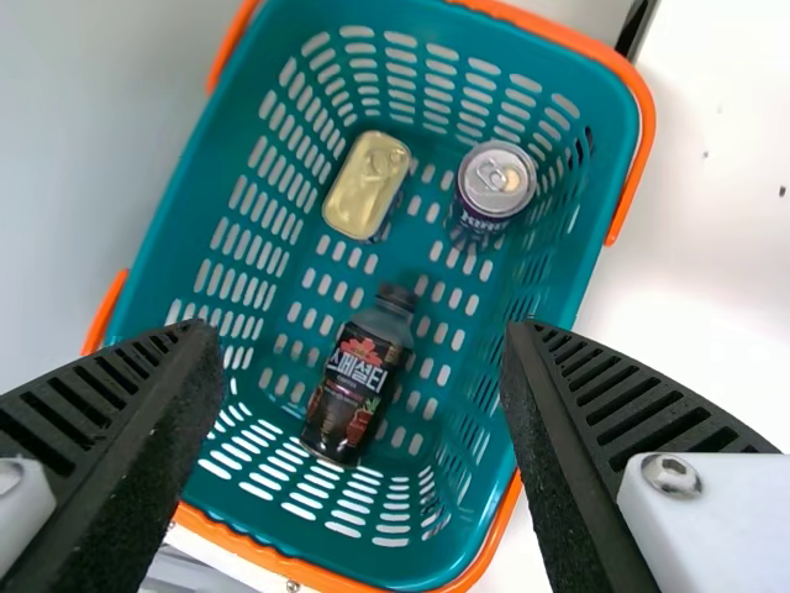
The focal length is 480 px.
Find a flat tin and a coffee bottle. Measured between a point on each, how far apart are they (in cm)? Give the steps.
Flat tin: at (368, 187), depth ≈ 44.7 cm
Coffee bottle: at (356, 387), depth ≈ 40.9 cm
Difference in the image plane ≈ 17.8 cm
Depth difference = 44.7 - 40.9 = 3.8 cm
Straight-line distance = √(difference in the image plane² + depth difference²) = √(17.8² + 3.8²) = 18.2 cm
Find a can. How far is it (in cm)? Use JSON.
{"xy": [496, 179], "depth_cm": 33.6}
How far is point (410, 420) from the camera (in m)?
0.47
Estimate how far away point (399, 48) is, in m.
0.38
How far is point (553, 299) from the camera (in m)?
0.30
